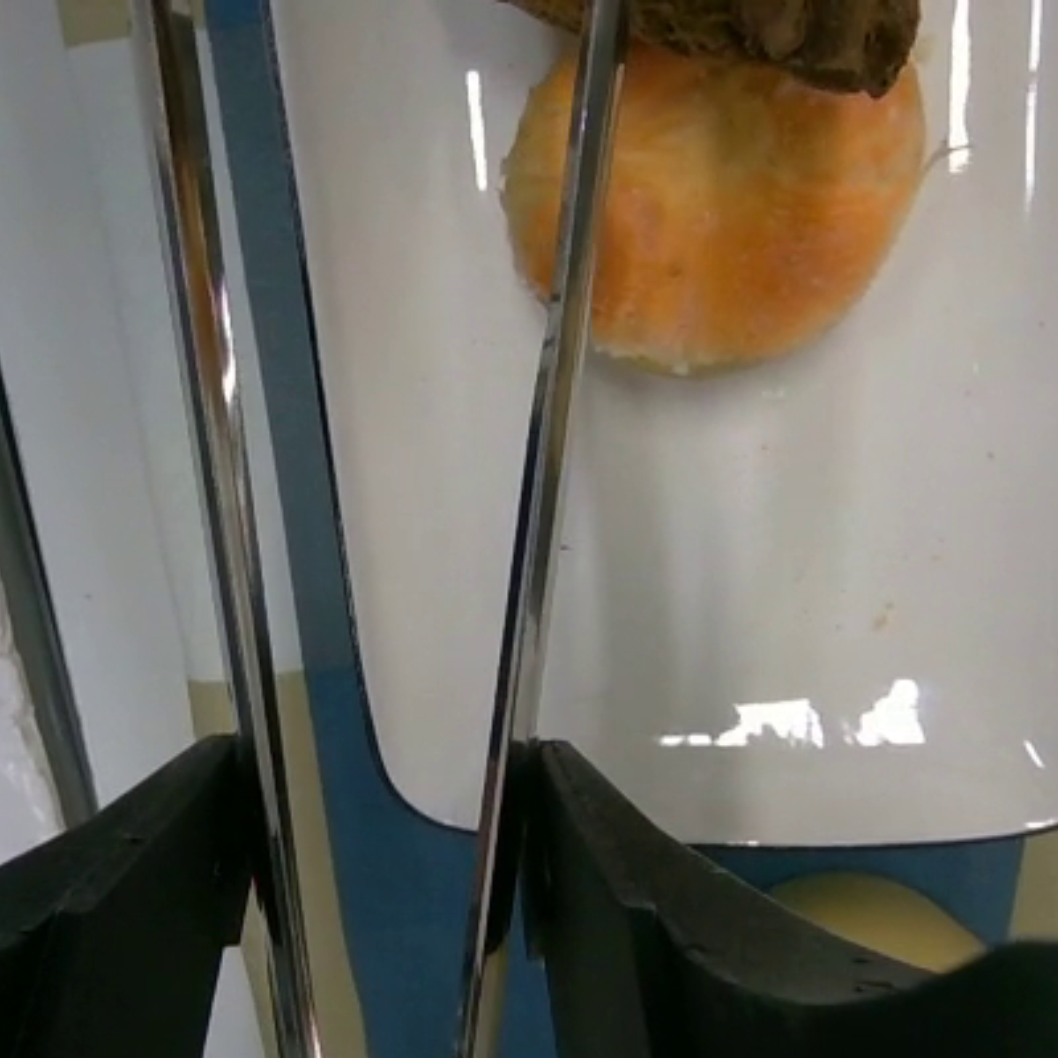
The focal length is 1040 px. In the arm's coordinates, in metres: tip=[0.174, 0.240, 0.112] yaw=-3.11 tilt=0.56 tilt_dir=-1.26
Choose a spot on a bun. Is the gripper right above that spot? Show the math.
Bun: at (757, 197)
Going straight down, the gripper lands at: (465, 597)
Offset right in the picture ≈ 0.051 m
Offset up in the picture ≈ 0.078 m
Picture right, in the arm's axes = (cos(yaw), sin(yaw)) = (cos(-3.11), sin(-3.11)) = (-1.000, -0.032)
Picture up, in the arm's axes = (-sin(yaw), cos(yaw)) = (0.032, -1.000)
Move = offset right × picture right + offset up × picture up = 0.051 × (-1.000, -0.032) + 0.078 × (0.032, -1.000) = (-0.049, -0.080) m
Goal = tip + move = (0.174, 0.240) + (-0.049, -0.080) = (0.125, 0.160) m
Distance to move = √((-0.049)² + (-0.080)²) = 0.094 m
Lined up (within 0.02 m)? 0.094 ≥ 0.02, so no
